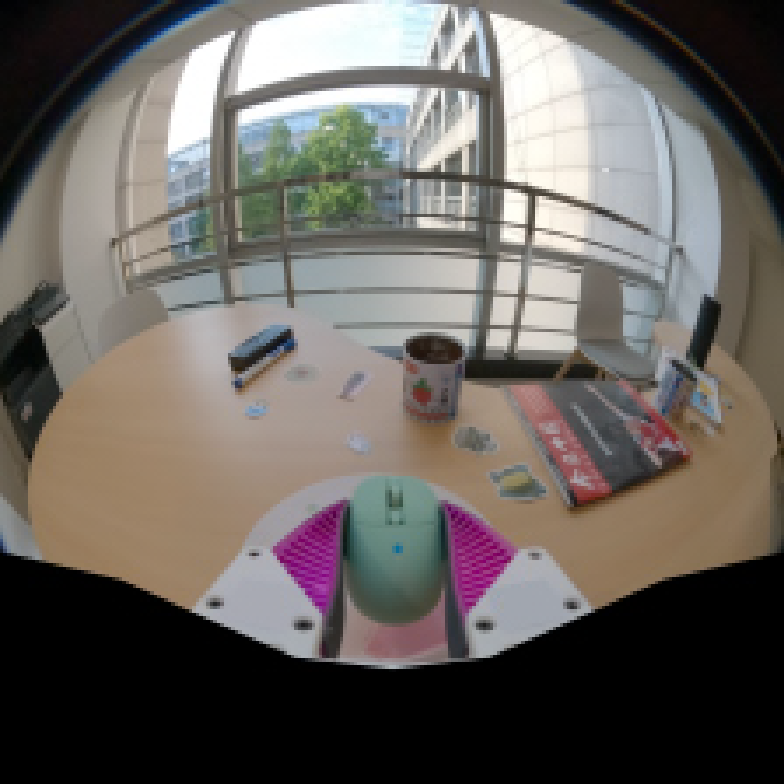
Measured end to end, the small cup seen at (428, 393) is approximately 10.6 centimetres.
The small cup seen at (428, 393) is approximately 6.2 centimetres in width.
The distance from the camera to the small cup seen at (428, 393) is 34.0 centimetres.
